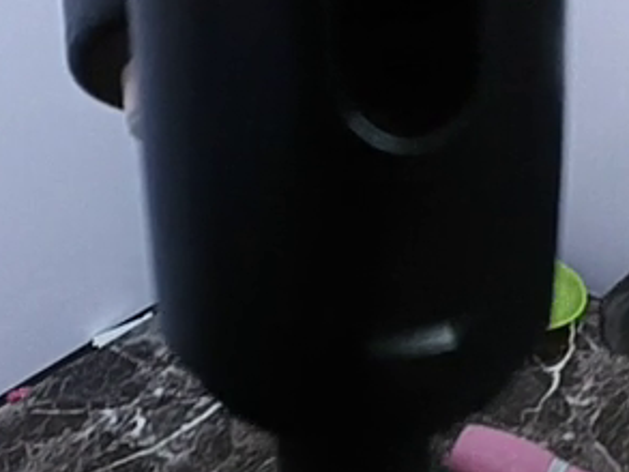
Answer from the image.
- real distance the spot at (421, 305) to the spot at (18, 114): 0.534 m.
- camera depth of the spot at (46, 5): 0.509 m.
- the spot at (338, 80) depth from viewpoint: 0.041 m.
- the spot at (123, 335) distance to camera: 0.610 m.
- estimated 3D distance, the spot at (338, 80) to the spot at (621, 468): 0.494 m.
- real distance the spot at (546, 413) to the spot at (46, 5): 0.478 m.
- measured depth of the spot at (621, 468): 0.456 m.
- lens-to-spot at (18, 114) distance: 0.518 m.
